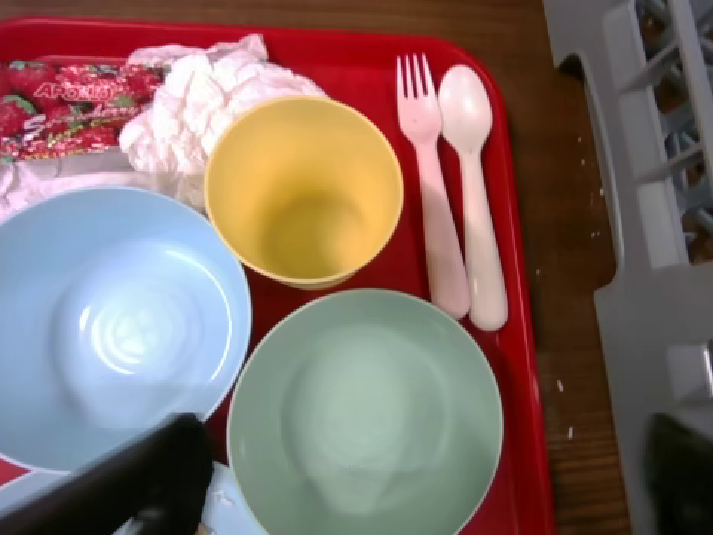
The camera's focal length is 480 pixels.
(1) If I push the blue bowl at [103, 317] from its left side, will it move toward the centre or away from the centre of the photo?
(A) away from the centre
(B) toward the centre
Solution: (B) toward the centre
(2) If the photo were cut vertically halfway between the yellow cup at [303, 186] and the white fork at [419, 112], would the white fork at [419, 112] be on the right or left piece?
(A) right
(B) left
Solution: (A) right
